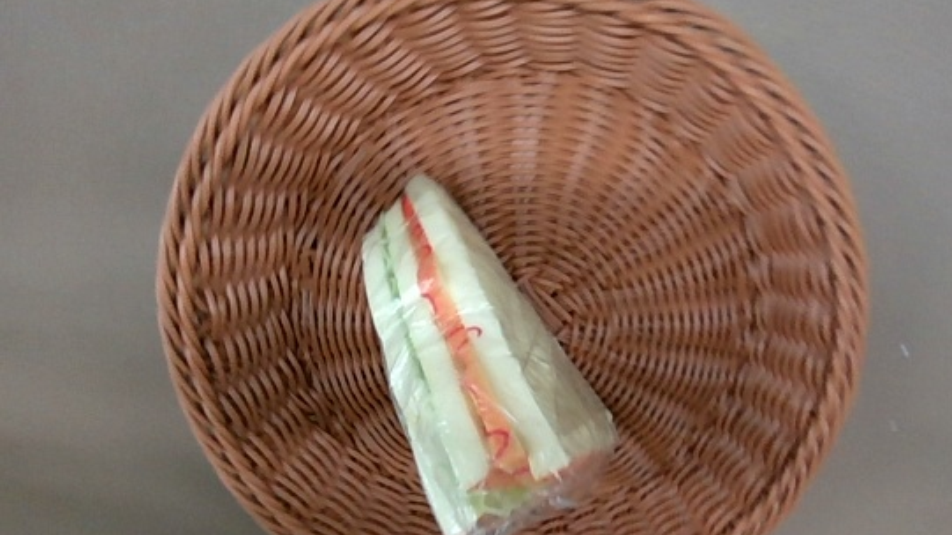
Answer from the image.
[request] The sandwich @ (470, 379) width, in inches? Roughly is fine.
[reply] Around 3 in across.
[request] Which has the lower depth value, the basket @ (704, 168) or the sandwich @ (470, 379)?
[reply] the sandwich
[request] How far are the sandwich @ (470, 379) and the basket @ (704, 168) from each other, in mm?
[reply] Just about 147 mm.
